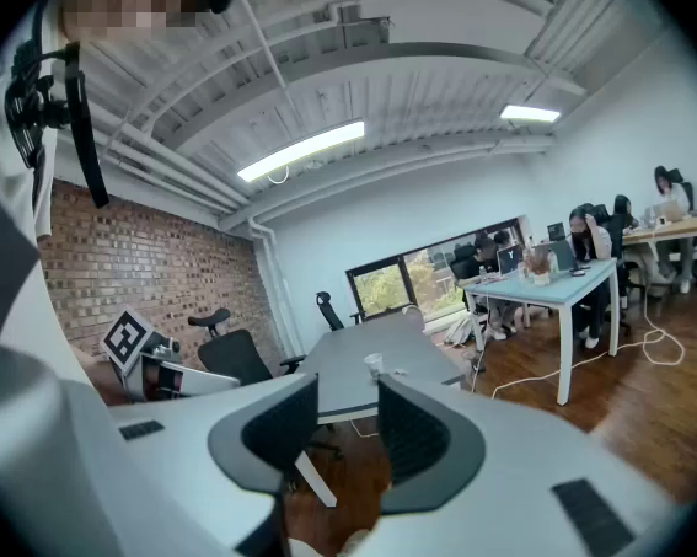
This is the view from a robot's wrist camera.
[INFO] closest to lens, pixel (407, 229) or pixel (213, 132): pixel (213, 132)
[INFO] depth of pixel (328, 160): 7.9 ft
[INFO] pixel (498, 197) depth (from camera): 8.5 ft
